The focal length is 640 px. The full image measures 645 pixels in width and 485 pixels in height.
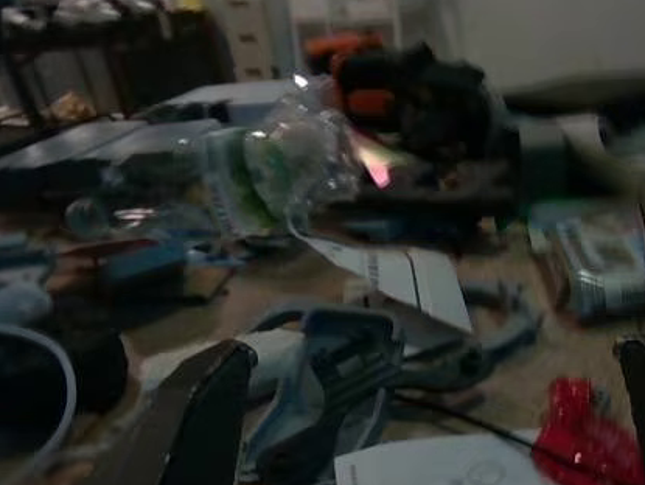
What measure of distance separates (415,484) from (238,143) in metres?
0.27

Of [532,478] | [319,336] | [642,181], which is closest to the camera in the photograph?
[532,478]

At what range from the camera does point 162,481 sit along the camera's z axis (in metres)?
0.07

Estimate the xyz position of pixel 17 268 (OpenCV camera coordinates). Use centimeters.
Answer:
(-18.1, 1.6, 39.6)

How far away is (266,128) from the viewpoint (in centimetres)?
41.4

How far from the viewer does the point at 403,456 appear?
0.22 m

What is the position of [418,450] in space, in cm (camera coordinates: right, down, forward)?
(3.5, 7.5, 22.3)

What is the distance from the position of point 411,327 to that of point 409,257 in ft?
0.19

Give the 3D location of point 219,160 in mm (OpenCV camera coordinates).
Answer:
(-66, -53, 424)

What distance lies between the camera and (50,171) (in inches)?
18.20

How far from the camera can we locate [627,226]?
33.9cm

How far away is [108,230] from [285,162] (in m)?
0.17

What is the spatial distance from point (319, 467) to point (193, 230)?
0.807 ft

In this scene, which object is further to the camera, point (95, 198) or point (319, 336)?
point (95, 198)

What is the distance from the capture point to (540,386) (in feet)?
0.83

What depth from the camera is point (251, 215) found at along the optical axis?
1.383ft

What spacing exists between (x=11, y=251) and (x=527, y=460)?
1.084 feet

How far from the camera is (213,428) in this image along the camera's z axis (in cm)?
9.0

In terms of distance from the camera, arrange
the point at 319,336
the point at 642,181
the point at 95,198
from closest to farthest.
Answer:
1. the point at 319,336
2. the point at 642,181
3. the point at 95,198

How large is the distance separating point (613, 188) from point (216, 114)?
41.1 cm

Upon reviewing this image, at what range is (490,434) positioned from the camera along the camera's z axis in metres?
0.23

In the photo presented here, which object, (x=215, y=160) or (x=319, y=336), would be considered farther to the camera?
(x=215, y=160)

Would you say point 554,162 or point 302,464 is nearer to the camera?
point 302,464
